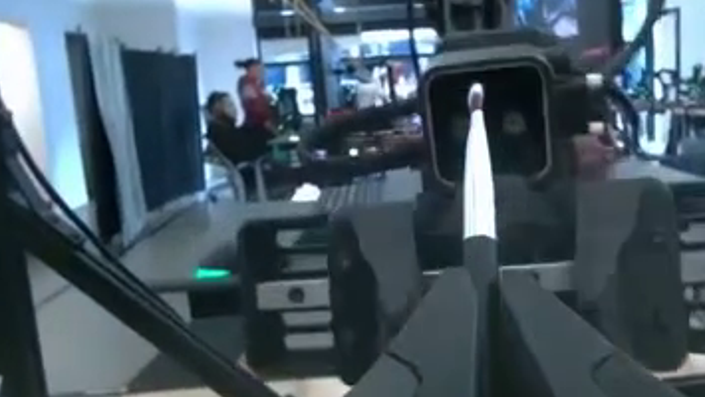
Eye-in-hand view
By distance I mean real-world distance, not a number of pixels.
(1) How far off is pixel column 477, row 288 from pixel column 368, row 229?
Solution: 11.3 centimetres.
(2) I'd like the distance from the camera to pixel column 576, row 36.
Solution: 81.2 centimetres.
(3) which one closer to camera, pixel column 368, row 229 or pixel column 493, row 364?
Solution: Pixel column 493, row 364.
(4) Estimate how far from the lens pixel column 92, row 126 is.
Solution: 486.0 centimetres.
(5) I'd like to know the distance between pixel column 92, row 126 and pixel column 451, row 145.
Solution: 503.3 centimetres.
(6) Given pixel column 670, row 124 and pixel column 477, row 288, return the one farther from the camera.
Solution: Pixel column 670, row 124.
